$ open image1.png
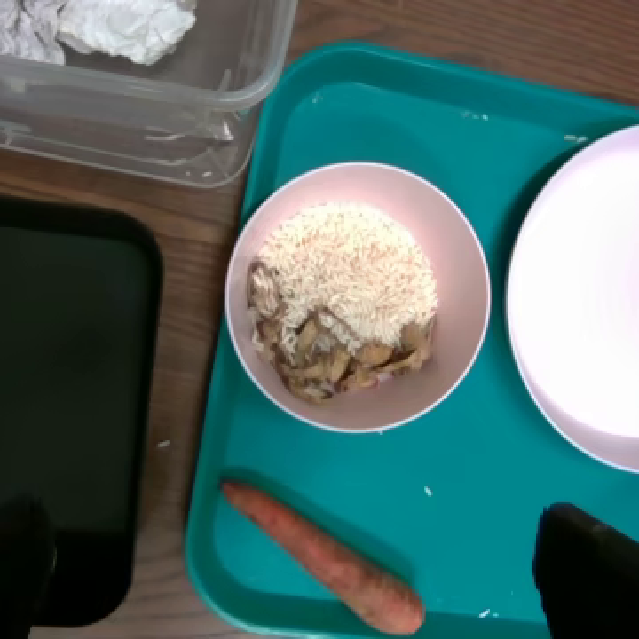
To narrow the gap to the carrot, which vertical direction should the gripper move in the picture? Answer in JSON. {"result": "down"}
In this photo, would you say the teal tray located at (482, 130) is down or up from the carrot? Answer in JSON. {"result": "up"}
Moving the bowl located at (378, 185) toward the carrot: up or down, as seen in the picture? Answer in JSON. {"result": "down"}
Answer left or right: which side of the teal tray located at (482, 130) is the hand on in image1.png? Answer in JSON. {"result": "left"}
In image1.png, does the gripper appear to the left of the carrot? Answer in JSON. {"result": true}
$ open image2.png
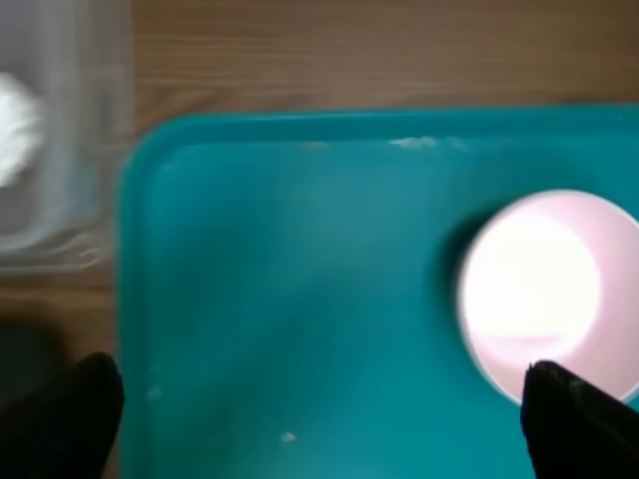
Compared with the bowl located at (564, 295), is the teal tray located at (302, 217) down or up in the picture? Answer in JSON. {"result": "up"}
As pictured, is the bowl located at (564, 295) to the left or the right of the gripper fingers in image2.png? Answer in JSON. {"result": "right"}
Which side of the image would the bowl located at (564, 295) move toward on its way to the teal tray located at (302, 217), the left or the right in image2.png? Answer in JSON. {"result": "left"}
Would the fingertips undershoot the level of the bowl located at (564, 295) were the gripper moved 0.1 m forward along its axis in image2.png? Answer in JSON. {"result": true}
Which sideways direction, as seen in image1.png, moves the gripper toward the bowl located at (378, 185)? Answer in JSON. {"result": "right"}
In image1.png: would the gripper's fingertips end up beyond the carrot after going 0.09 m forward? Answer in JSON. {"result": false}
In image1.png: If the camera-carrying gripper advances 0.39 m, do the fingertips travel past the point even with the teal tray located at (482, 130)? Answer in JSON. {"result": true}
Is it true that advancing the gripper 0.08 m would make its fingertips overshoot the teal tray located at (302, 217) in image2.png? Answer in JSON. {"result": false}
